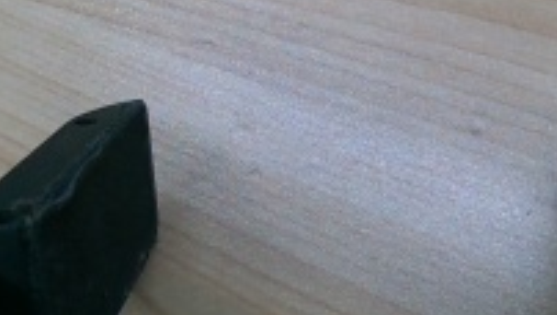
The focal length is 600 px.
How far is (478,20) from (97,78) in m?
0.076

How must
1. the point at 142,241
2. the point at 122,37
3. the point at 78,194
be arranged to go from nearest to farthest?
1. the point at 78,194
2. the point at 142,241
3. the point at 122,37

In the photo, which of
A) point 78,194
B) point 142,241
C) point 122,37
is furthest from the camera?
point 122,37

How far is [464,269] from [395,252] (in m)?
0.012

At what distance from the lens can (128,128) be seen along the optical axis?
8.5cm

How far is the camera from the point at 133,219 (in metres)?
0.087

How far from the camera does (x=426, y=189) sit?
10.4cm

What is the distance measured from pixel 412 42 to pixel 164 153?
5.2 cm

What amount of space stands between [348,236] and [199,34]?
0.050 m

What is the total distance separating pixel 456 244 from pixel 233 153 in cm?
4.2

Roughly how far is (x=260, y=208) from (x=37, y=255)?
0.046 meters

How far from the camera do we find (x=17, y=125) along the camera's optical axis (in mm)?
116

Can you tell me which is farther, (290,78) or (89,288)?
(290,78)

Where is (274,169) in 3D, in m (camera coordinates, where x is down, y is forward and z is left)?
(0.002, 0.108, 0.000)

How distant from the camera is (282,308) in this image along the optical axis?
0.098 meters

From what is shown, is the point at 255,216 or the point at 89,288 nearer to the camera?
the point at 89,288

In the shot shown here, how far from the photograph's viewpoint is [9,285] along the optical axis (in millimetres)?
65

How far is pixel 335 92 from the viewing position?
113 millimetres

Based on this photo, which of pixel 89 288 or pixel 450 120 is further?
pixel 450 120

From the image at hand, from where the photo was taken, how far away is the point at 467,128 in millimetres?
108

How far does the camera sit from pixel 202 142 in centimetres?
11.1

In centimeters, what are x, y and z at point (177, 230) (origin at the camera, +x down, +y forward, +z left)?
(1.2, 10.5, 1.7)

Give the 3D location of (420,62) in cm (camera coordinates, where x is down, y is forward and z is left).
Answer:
(-1.9, 11.4, -2.8)
